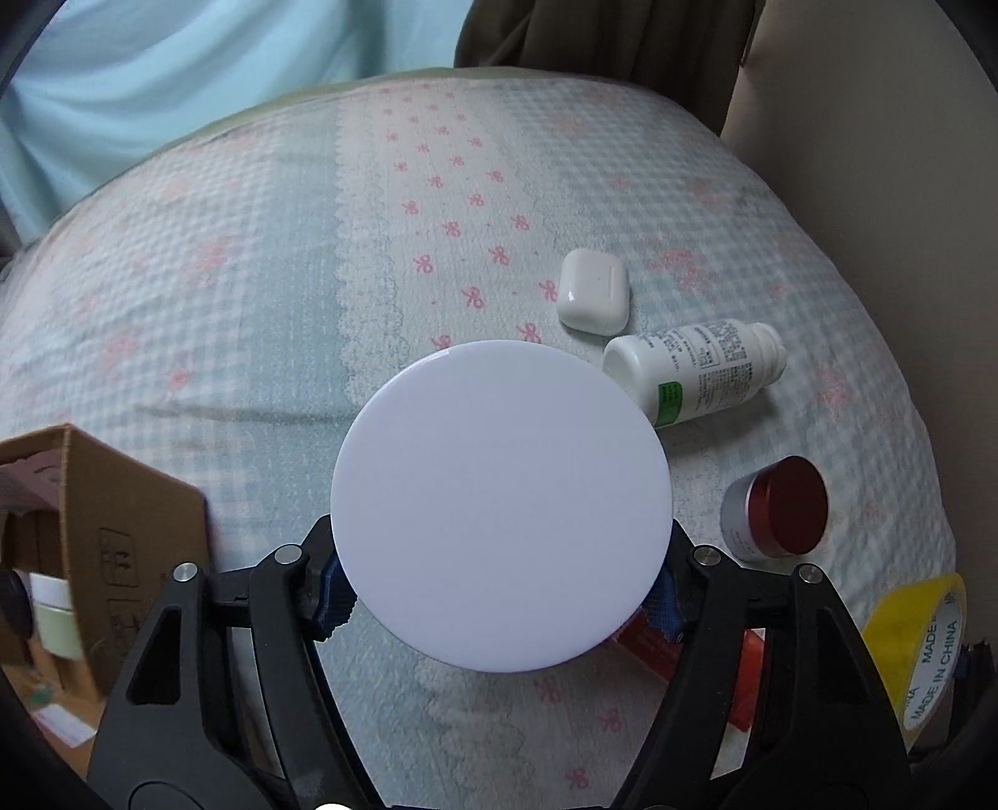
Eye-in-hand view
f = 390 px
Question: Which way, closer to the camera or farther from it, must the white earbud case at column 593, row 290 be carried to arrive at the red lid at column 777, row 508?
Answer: closer

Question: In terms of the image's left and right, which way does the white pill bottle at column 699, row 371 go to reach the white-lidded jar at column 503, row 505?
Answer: left

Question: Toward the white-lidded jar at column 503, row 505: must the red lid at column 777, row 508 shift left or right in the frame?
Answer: left

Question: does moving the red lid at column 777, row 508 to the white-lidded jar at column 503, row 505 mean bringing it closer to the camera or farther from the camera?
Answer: closer

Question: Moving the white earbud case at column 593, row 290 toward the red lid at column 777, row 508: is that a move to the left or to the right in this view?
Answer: right

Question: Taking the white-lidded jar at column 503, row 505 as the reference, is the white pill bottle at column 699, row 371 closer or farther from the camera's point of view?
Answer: farther

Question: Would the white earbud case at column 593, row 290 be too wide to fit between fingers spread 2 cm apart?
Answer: yes

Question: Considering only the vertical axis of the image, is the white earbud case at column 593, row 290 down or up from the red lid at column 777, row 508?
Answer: up

